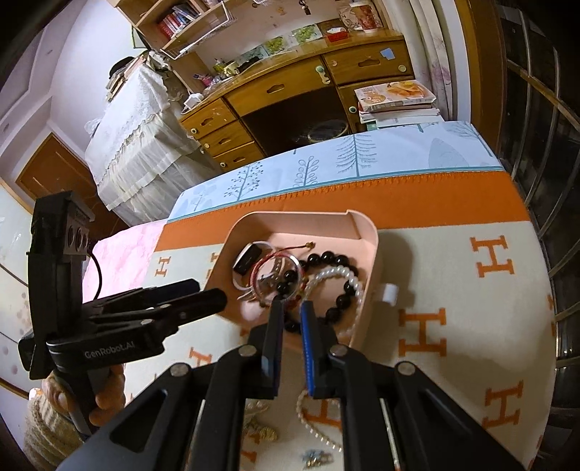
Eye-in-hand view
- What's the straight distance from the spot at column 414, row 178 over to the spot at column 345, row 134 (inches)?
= 38.4
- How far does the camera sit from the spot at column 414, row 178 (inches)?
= 9.3
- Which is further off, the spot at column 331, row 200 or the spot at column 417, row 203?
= spot at column 331, row 200
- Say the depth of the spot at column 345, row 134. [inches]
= 41.3
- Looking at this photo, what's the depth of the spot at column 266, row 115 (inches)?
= 42.9
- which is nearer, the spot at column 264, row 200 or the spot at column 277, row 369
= spot at column 277, row 369
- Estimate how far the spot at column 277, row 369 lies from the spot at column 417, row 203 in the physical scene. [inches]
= 9.1
